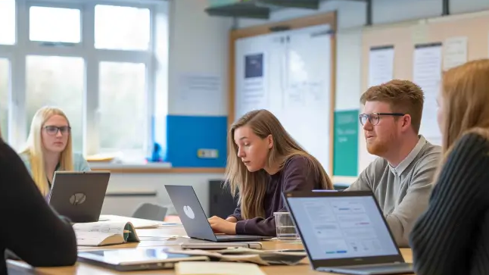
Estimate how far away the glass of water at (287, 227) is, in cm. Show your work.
Edge pixels: (286, 211), (286, 240)
Real size ≈ 9.7 cm
Size in pixels = 240 - 211 = 29 px
Focal length ≈ 860 px
Depth = focal length · real size / size in pixels = 860 · 9.7 / 29 = 287.7 cm
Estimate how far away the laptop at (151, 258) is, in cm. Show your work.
Edge pixels: (79, 261), (207, 257)
Real size ≈ 32.8 cm
Size in pixels = √((207 - 79)² + (261 - 257)²) = 128 px
Depth = focal length · real size / size in pixels = 860 · 32.8 / 128 = 220.4 cm
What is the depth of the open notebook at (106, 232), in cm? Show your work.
Edge pixels: (75, 235), (135, 230)
Real size ≈ 19.4 cm
Size in pixels = √((135 - 75)² + (235 - 230)²) = 60 px
Depth = focal length · real size / size in pixels = 860 · 19.4 / 60 = 278.1 cm
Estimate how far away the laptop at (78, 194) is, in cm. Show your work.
Edge pixels: (47, 196), (104, 196)
Real size ≈ 21.7 cm
Size in pixels = 104 - 47 = 57 px
Depth = focal length · real size / size in pixels = 860 · 21.7 / 57 = 327.4 cm
